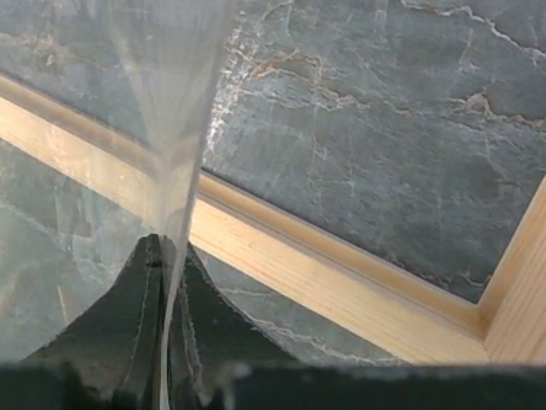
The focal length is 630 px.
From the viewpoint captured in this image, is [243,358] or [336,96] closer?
[243,358]

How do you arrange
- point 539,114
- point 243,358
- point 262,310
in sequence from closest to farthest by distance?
point 243,358, point 539,114, point 262,310

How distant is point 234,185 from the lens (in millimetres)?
225

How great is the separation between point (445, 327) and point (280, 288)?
5.0 cm

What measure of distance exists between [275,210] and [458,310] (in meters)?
0.07

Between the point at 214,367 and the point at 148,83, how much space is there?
7.21 inches

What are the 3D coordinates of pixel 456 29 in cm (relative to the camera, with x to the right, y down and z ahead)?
(5.4, -5.3, 19.9)

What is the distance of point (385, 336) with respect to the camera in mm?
202

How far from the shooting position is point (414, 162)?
20.5 centimetres

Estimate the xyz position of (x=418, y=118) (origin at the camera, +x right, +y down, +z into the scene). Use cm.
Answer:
(4.4, -2.7, 20.4)

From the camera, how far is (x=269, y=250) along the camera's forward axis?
0.687 feet

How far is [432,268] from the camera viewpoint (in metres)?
0.20

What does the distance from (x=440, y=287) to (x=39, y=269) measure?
0.16m

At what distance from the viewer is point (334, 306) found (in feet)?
0.68

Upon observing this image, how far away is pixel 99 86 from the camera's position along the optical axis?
0.805 ft

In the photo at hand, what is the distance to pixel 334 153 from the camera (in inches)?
8.38

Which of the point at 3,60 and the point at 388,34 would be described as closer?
the point at 388,34

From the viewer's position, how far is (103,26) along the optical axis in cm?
24.3

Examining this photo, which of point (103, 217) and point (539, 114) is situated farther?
point (103, 217)

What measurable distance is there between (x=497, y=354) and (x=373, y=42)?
10.0cm

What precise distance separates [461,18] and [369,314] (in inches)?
3.71

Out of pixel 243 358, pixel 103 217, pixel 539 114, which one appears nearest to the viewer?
pixel 243 358

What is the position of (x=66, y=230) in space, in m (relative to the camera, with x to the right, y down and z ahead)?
(-0.087, 0.011, 0.254)
